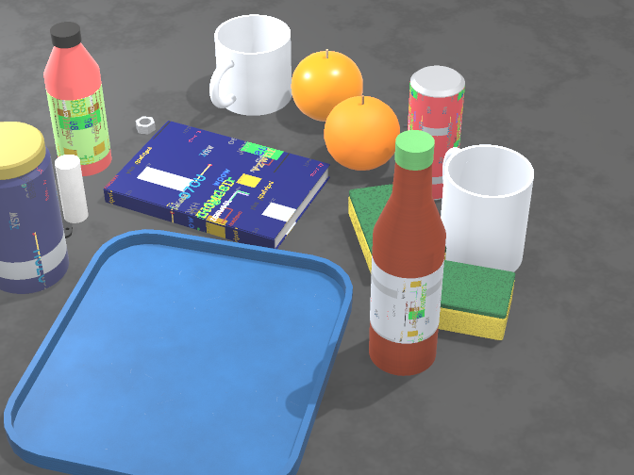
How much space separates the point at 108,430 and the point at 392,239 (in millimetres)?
287

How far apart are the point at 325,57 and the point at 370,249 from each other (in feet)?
0.905

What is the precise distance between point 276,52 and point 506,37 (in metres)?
0.324

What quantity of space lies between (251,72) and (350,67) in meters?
0.109

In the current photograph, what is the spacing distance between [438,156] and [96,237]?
35.0cm

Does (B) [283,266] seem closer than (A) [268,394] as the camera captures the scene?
No

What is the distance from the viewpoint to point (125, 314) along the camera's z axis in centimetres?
113.4

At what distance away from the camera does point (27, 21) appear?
1548 millimetres

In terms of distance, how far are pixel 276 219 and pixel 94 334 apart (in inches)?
8.64

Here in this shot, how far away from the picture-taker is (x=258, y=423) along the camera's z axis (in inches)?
40.67

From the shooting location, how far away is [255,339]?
3.638ft

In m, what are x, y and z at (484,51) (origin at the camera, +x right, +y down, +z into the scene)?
(0.201, -0.224, 1.486)

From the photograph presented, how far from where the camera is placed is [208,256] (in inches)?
47.09

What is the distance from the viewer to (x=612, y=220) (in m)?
1.242

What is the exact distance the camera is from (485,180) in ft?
3.917

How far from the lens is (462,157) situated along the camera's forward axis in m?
1.169

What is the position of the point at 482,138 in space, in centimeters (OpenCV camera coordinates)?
(18.1, -10.9, 135.0)

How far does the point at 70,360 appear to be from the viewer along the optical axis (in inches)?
42.88

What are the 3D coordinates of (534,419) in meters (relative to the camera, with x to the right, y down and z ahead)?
(0.183, 0.153, 1.041)
